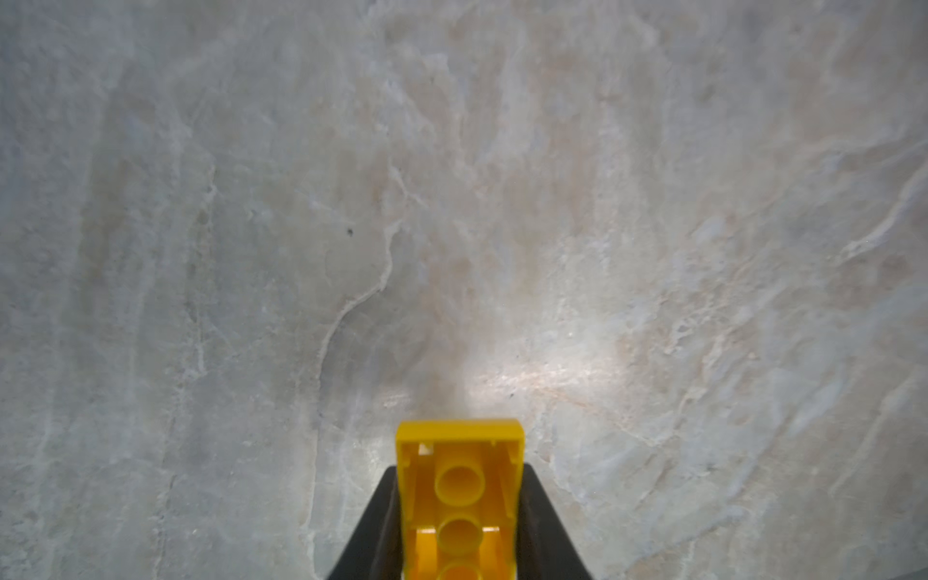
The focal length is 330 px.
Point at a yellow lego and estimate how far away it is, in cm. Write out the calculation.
Pixel: (459, 460)
Edge pixels: (400, 499), (517, 499)
Span in the image = 517 - 400 = 117 px
Real span ≈ 2.9 cm
Distance from the camera = focal length × real span / span in the image = 330 × 2.9 / 117 = 8.2 cm
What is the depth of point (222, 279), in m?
0.127
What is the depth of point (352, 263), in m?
0.131
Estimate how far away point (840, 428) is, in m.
0.173
